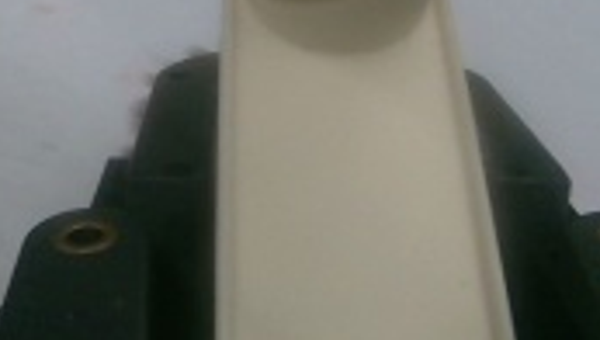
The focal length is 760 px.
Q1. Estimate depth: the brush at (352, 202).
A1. I'd estimate 81 mm.

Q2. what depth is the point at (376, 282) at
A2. Looks like 76 mm.

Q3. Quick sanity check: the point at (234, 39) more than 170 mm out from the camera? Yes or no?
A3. No

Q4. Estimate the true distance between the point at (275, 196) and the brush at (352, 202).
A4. 8 mm or so.

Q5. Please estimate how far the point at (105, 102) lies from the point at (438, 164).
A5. It's about 176 mm.

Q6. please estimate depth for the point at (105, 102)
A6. Depth: 240 mm.

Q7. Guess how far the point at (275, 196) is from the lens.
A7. 81 mm or so.

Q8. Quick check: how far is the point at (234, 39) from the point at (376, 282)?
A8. Around 34 mm, point to point.

